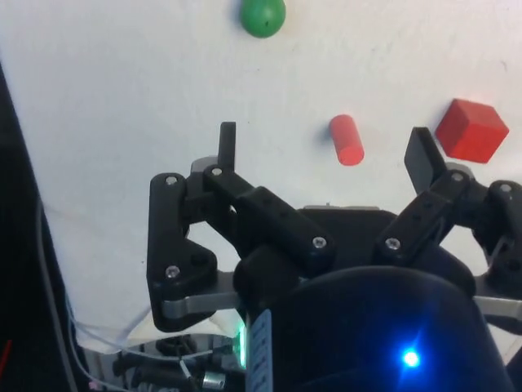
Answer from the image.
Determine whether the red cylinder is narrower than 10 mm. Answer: No
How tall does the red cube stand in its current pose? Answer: 47 mm
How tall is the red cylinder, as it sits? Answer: 61 mm
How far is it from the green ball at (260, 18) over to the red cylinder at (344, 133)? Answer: 161 mm
